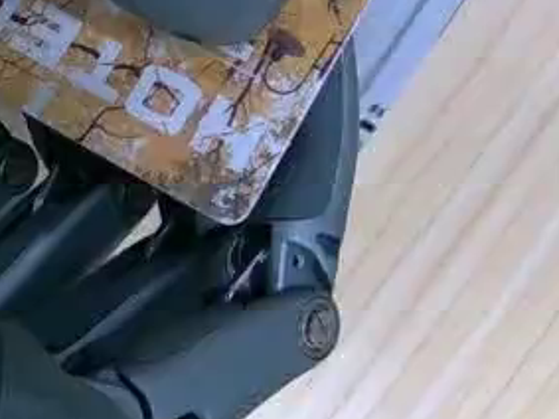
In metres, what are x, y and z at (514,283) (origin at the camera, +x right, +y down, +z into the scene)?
(0.055, 0.017, 0.203)

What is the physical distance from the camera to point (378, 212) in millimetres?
194

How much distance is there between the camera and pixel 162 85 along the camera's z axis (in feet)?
0.411

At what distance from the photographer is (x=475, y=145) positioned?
193mm

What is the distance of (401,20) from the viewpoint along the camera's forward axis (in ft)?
0.521

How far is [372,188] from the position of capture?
0.192 meters

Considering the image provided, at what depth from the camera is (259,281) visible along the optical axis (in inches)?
5.12

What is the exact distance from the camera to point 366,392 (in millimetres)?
205

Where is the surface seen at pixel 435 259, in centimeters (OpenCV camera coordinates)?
(3.6, 1.1, 19.9)

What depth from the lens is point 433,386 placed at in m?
0.207

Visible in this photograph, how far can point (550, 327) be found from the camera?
0.206m
